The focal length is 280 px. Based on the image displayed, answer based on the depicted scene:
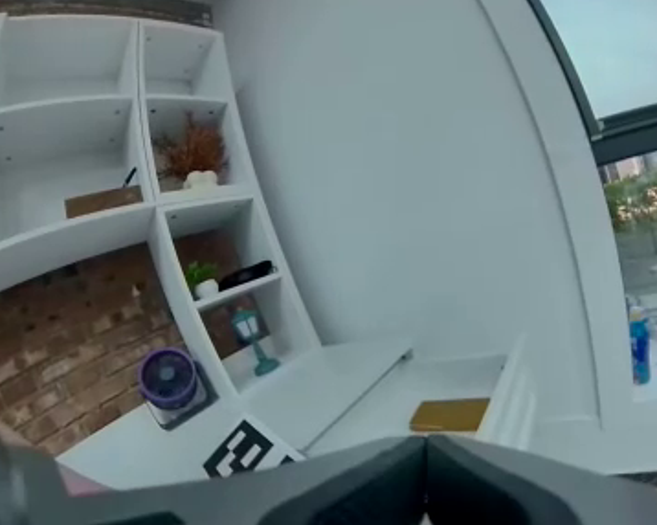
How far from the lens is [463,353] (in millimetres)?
647

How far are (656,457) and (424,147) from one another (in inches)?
43.15

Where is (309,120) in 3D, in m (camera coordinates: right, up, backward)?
(-0.074, 0.420, -0.822)

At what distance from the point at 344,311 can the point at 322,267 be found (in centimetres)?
15.5

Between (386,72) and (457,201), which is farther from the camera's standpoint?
(386,72)

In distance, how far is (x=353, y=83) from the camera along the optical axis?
71.0 cm

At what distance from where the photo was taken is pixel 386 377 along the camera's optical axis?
1.782 ft

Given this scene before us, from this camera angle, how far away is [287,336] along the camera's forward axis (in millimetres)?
903

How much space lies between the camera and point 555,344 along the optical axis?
0.485m

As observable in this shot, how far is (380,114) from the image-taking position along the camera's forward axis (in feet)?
2.215

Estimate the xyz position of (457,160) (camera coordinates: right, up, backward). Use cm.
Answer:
(28.0, 24.4, -57.3)

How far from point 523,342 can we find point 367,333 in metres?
0.522

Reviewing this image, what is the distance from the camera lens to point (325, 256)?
87.7cm

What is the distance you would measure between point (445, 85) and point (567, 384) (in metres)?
0.813

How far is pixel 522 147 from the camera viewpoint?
47.6 cm

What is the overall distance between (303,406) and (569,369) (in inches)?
24.86

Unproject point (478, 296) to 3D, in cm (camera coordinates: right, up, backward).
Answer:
(35.7, -7.9, -59.7)

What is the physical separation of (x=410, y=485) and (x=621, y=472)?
98.0cm

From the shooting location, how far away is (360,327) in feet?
2.792

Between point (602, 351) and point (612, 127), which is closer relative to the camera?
point (602, 351)

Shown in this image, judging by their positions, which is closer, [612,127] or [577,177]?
[577,177]
